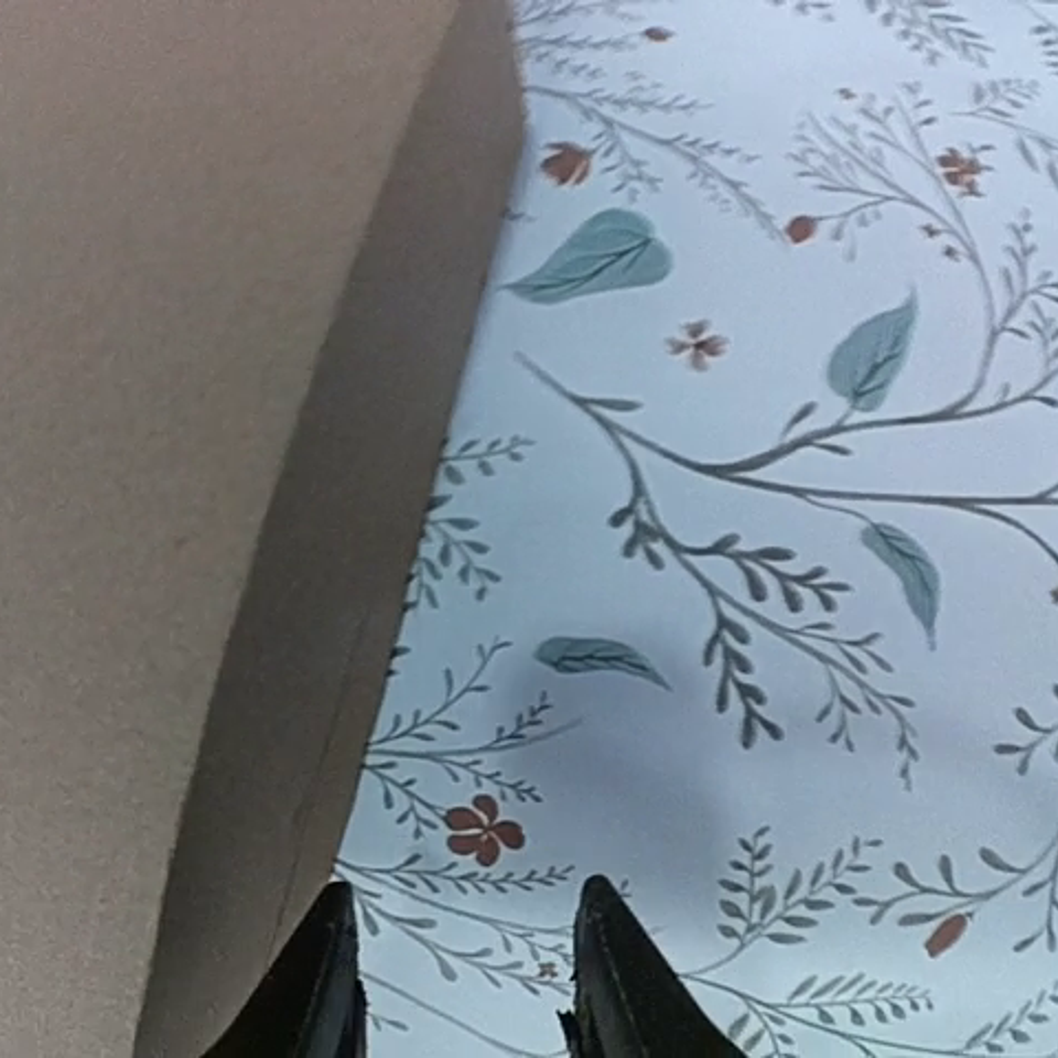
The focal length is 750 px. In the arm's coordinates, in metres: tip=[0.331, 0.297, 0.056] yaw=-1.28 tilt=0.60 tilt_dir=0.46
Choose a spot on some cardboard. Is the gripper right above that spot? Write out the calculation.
Cardboard: at (95, 402)
Where the gripper would land: (487, 840)
Error right in the picture ≈ -0.042 m
Error up in the picture ≈ 0.067 m
Picture right, in the arm's axes = (cos(yaw), sin(yaw)) = (cos(-1.28), sin(-1.28)) = (0.287, -0.958)
Picture up, in the arm's axes = (-sin(yaw), cos(yaw)) = (0.958, 0.287)
Move = error right · picture right + error up · picture up = -0.042 · (0.287, -0.958) + 0.067 · (0.958, 0.287) = (0.052, 0.059) m
Goal = tip + move = (0.331, 0.297) + (0.052, 0.059) = (0.383, 0.356) m
Distance to move = √(0.052² + 0.059²) = 0.079 m
Lined up (within 0.02 m)? 0.079 ≥ 0.02, so no
